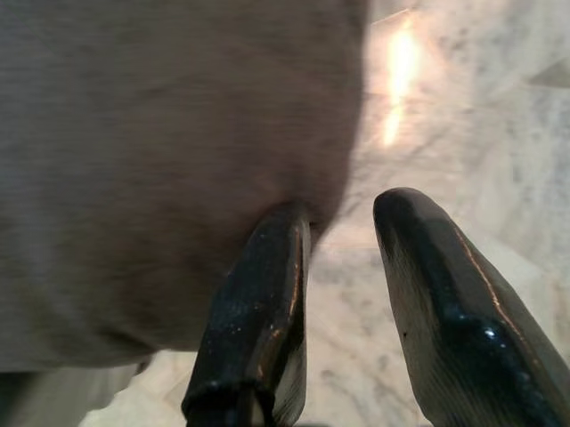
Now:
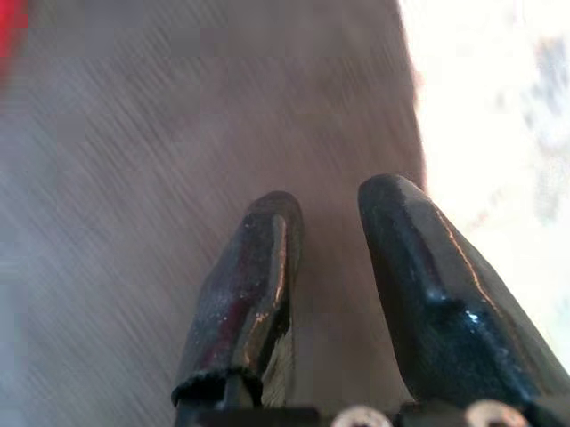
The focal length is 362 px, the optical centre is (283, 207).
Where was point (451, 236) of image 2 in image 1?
on the gripper
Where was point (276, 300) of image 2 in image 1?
on the gripper
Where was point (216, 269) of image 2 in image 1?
on the gripper
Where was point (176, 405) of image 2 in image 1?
on the gripper
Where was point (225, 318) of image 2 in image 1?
on the gripper
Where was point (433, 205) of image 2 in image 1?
on the gripper
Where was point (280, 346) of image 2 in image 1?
on the gripper
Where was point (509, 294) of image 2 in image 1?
on the gripper
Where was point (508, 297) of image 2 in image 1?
on the gripper
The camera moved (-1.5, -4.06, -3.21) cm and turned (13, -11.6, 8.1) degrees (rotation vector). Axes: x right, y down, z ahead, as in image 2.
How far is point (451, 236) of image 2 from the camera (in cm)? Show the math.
In image 1: it moves with the camera, so can't triangulate
Depth by eye ≈ 6.5 cm
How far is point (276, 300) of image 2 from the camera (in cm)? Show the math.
In image 1: it moves with the camera, so can't triangulate
Depth by eye ≈ 6.0 cm
